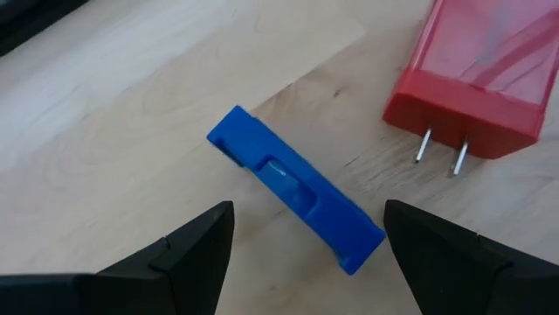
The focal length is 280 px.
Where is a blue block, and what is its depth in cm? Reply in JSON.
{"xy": [295, 189], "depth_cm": 8.9}
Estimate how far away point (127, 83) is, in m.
0.139
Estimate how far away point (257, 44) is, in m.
0.134
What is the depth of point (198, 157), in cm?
12.5
